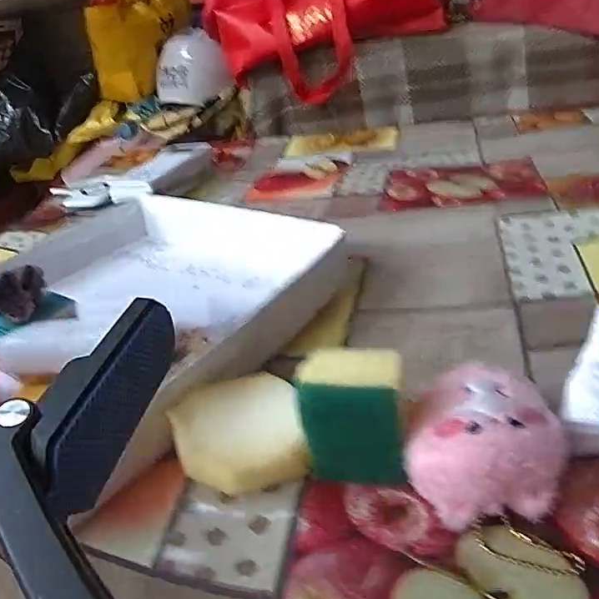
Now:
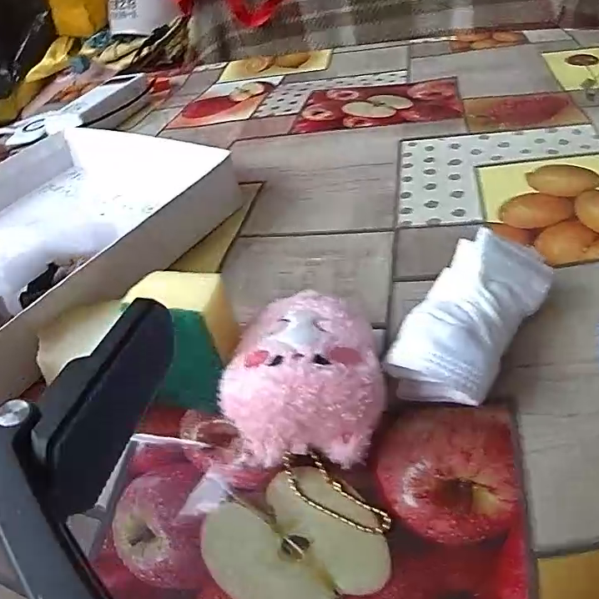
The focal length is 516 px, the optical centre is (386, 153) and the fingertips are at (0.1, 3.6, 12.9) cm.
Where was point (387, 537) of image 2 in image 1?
[583, 577]
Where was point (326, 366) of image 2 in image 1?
[522, 428]
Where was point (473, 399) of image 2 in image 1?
out of view
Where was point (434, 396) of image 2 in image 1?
out of view
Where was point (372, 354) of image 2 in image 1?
[552, 414]
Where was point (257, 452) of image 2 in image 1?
[446, 518]
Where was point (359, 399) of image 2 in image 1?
[555, 454]
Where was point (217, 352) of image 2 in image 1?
[399, 425]
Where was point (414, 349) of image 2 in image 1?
[585, 407]
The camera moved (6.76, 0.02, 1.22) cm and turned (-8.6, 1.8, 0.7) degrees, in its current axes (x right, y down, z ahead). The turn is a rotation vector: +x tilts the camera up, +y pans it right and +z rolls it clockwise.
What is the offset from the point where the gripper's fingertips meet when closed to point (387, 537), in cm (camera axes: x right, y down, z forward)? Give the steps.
In image 1: (583, 577)
Lens distortion: too large to triangulate
Estimated depth ≈ 13.9 cm
Right of the camera ≈ 0.0 cm
Down from the camera ≈ 13.0 cm
From the fingertips = (right, down, depth) - fingertips = (0.0, 13.0, 13.9) - (0.1, 3.6, 12.9) = (-0.1, 9.4, 1.0) cm
Between the fingers? no
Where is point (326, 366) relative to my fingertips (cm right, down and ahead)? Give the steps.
In image 1: (522, 428)
Lens distortion: too large to triangulate
Estimated depth ≈ 17.0 cm
Right of the camera ≈ -2.1 cm
Down from the camera ≈ 7.5 cm
From the fingertips = (right, down, depth) - fingertips = (-2.1, 7.5, 17.0) - (0.1, 3.6, 12.9) = (-2.2, 3.9, 4.1) cm
Between the fingers? no
